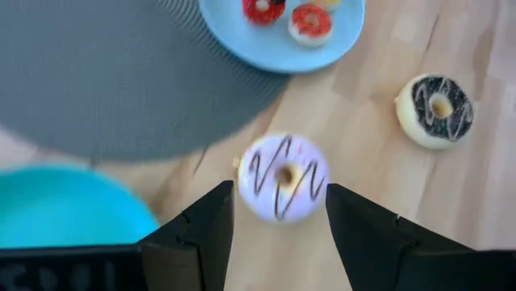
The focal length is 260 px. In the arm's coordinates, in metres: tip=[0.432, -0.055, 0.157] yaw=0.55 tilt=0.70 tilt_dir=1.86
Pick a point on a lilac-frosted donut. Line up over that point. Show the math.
Lilac-frosted donut: at (282, 177)
Going straight down, the gripper lands at: (239, 218)
Gap right in the picture ≈ 0.035 m
Gap up in the picture ≈ 0.035 m
Picture right, in the arm's axes = (cos(yaw), sin(yaw)) = (cos(0.55), sin(0.55)) = (0.853, 0.523)
Picture up, in the arm's axes = (-sin(yaw), cos(yaw)) = (-0.523, 0.853)
Move = gap right × picture right + gap up × picture up = 0.035 × (0.853, 0.523) + 0.035 × (-0.523, 0.853) = (0.012, 0.048) m
Target = tip + move = (0.432, -0.055) + (0.012, 0.048) = (0.444, -0.007) m
Distance to move = √(0.012² + 0.048²) = 0.049 m
Lined up to begin with (within 0.02 m)? 0.049 ≥ 0.02, so no
